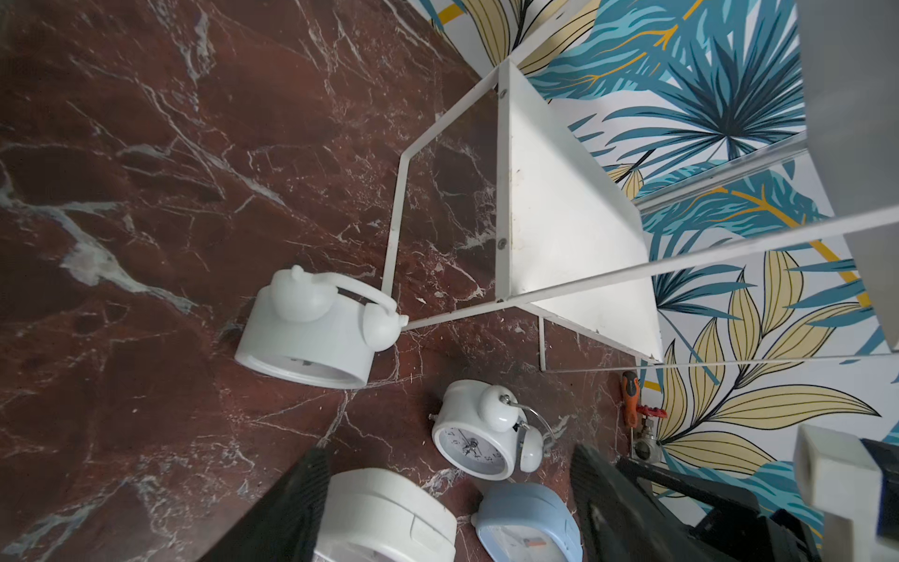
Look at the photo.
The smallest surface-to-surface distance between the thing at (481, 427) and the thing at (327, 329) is 3.6 inches.
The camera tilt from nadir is 45 degrees.
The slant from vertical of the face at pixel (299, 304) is 46 degrees.
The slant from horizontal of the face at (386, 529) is 23 degrees.
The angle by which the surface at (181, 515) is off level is 0 degrees.
